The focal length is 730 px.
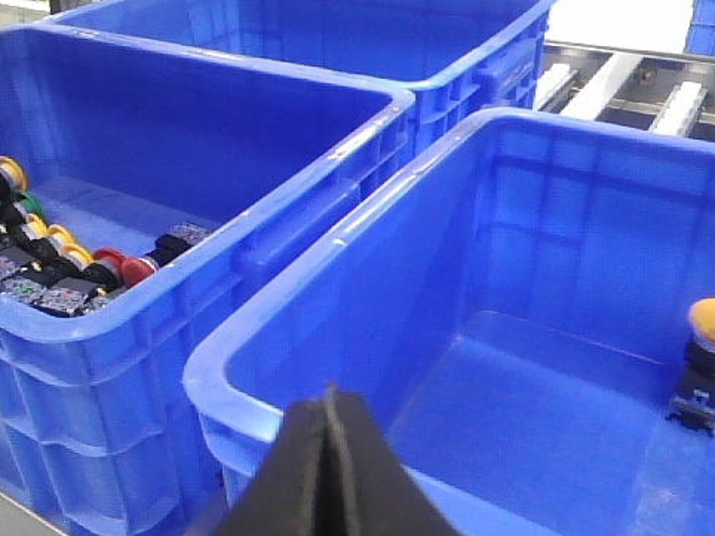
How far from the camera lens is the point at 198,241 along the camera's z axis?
602mm

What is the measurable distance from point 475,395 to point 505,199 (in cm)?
13.6

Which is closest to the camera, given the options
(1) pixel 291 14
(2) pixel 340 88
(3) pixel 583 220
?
(3) pixel 583 220

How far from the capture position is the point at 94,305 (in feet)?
1.763

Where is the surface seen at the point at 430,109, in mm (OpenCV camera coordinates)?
(54, -118, 544)

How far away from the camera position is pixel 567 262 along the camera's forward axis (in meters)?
0.513

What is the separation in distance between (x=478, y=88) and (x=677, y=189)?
0.685 ft

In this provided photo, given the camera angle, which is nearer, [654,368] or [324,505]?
[324,505]

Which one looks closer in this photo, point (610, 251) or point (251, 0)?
point (610, 251)

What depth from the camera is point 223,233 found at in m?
0.358

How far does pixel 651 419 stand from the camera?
476 millimetres

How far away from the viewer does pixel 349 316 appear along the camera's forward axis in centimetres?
37.2

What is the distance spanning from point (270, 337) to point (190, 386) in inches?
1.96

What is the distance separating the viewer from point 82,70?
0.663 metres

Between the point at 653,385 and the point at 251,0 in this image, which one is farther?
the point at 251,0

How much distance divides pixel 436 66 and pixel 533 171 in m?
0.372

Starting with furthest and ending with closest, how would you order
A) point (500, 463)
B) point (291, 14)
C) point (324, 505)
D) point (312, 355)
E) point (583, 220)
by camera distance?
point (291, 14)
point (583, 220)
point (500, 463)
point (312, 355)
point (324, 505)

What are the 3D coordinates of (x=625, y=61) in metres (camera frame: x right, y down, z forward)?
(0.375, -0.290, 1.054)

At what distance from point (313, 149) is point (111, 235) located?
21.8cm

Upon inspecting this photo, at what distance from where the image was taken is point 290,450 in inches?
3.70

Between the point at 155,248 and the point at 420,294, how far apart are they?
29.0 centimetres

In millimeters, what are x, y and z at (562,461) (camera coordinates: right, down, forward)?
(122, 115, 449)

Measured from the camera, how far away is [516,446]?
1.500ft
